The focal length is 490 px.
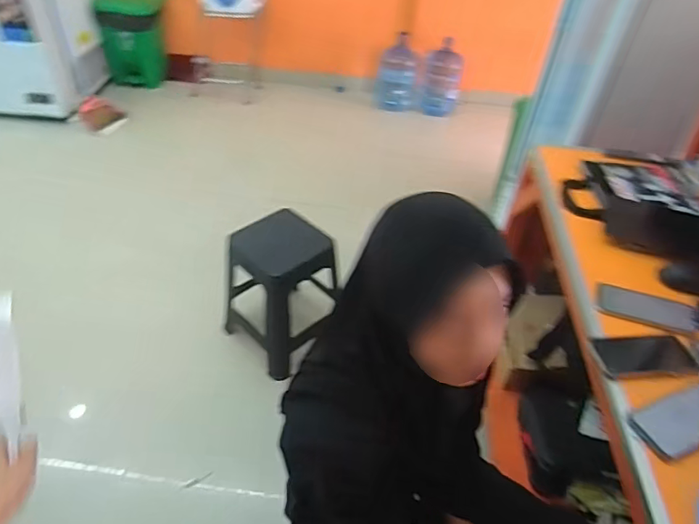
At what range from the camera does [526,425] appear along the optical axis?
4.807ft

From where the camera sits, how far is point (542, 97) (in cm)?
206.0

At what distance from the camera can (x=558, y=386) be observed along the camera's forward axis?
1.468m

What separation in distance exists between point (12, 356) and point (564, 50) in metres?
2.014

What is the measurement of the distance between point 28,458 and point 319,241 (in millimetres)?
1211

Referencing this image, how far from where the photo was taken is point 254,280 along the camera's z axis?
1715mm

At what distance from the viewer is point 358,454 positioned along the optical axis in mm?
731

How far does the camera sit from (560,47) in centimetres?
190.0

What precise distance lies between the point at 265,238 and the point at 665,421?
3.989 ft

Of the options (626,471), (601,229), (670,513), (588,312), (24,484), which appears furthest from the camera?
(601,229)

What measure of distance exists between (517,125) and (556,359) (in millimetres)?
1188

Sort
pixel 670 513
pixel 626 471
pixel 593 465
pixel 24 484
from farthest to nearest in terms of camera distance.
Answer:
pixel 593 465, pixel 626 471, pixel 670 513, pixel 24 484

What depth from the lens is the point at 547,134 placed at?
2084 millimetres

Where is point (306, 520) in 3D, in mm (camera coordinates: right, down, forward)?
(-73, 443, 840)

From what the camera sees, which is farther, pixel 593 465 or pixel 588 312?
pixel 593 465

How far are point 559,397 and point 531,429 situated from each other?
0.124 meters

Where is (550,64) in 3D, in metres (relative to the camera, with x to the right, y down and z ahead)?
(0.789, -0.776, 1.963)

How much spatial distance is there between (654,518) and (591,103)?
1.200 metres

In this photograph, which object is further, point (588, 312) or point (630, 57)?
point (630, 57)

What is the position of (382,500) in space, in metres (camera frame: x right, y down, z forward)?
(0.050, 0.364, 0.751)

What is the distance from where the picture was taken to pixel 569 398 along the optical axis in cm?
145.6

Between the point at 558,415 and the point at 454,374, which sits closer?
the point at 454,374

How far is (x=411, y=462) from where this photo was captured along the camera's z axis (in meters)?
0.780
